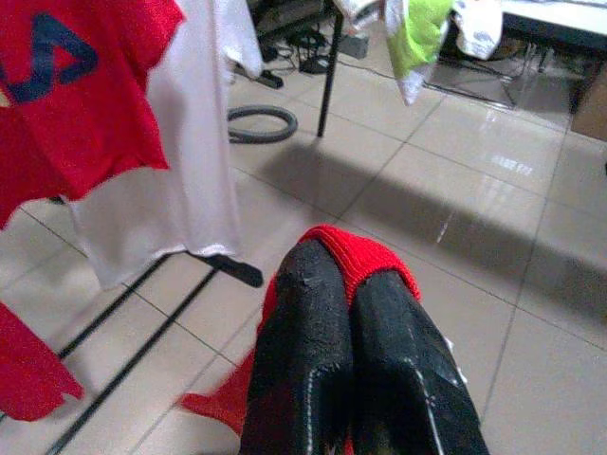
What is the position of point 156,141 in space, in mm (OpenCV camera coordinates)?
(-218, -124, 560)

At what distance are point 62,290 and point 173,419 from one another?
0.45 meters

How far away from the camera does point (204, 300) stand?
37.46 inches

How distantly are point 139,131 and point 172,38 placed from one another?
0.455ft

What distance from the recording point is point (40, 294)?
3.089 ft

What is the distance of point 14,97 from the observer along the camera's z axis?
0.45 meters

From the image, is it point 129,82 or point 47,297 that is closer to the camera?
point 129,82

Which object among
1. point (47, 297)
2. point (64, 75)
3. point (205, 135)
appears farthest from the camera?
point (47, 297)

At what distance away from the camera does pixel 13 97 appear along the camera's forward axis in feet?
1.47

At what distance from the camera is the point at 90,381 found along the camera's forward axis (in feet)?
2.64

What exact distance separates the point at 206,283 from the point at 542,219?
106.4 cm

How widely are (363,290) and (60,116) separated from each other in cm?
55.0

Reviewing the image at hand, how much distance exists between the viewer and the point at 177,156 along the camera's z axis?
752 mm

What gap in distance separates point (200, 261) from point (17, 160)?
568mm

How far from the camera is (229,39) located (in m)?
0.60

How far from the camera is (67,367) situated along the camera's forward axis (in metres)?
0.82

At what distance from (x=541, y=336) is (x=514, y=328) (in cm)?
6.3

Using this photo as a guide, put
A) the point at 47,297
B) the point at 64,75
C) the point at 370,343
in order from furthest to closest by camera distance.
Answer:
1. the point at 47,297
2. the point at 64,75
3. the point at 370,343

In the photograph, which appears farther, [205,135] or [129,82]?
[205,135]

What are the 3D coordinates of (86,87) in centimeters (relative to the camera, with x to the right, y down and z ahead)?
(-28.0, -17.7, 48.7)

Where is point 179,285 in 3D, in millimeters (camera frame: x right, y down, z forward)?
(-322, 149, 976)

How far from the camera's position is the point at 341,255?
75 millimetres

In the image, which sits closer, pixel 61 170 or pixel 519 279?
pixel 61 170
